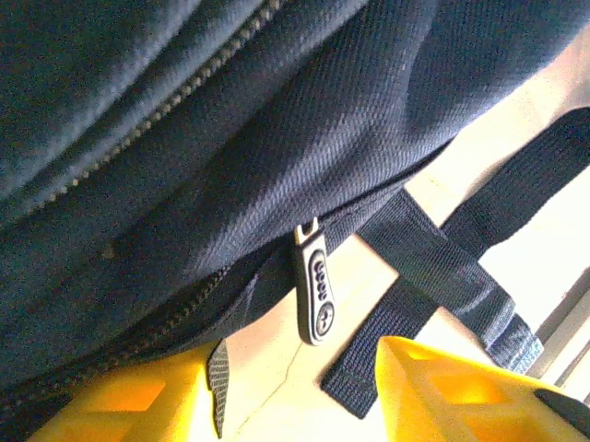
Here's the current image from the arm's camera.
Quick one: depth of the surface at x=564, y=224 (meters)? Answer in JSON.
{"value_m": 0.178}
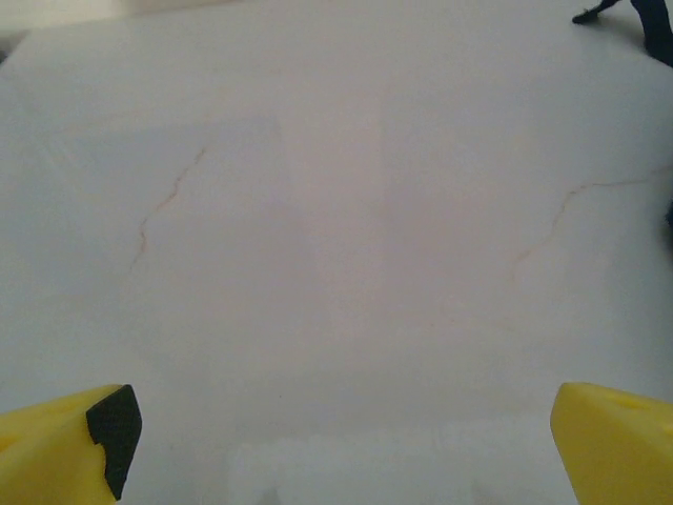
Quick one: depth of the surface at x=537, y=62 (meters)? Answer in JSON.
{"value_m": 0.280}
